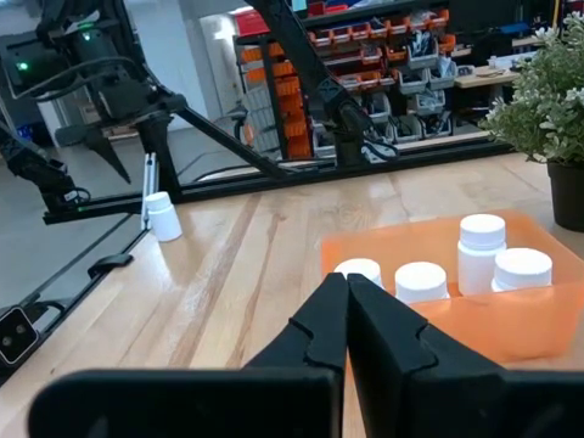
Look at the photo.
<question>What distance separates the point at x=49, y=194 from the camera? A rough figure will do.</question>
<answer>32 inches</answer>
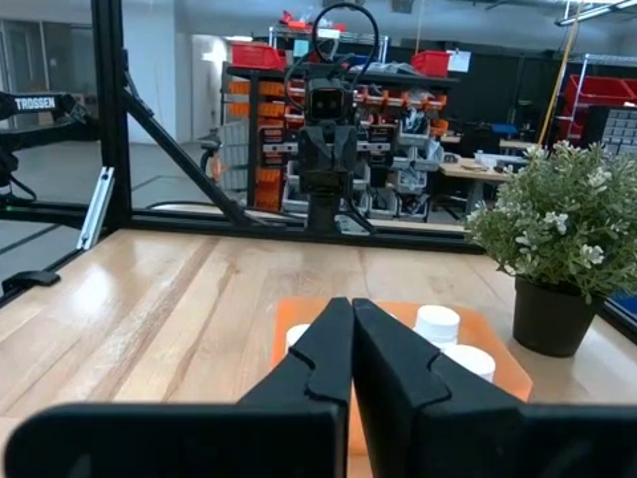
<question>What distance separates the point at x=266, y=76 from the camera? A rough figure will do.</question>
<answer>105 inches</answer>
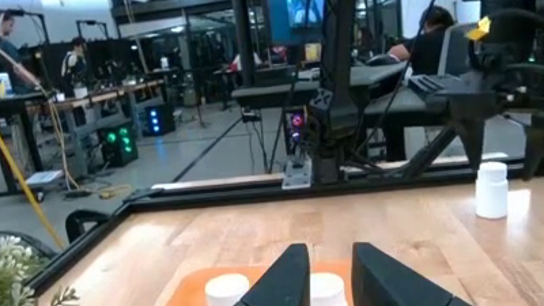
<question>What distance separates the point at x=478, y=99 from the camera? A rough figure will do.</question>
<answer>18 inches</answer>
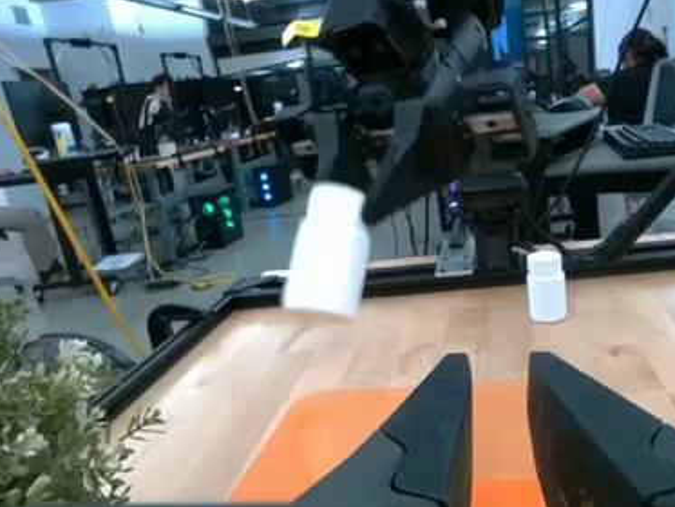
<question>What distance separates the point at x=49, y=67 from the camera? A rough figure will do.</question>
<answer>178 inches</answer>
